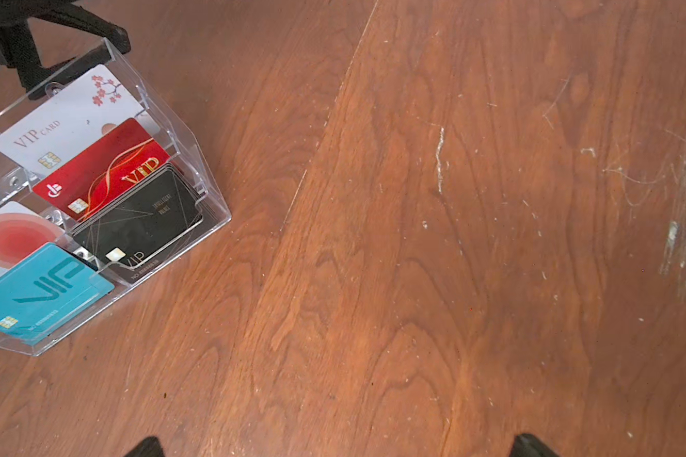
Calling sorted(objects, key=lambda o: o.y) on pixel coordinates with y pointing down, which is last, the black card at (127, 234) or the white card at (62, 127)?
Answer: the black card
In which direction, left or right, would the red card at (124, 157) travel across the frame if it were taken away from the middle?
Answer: left
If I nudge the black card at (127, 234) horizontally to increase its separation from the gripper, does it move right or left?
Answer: left
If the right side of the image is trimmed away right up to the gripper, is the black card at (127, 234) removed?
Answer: no
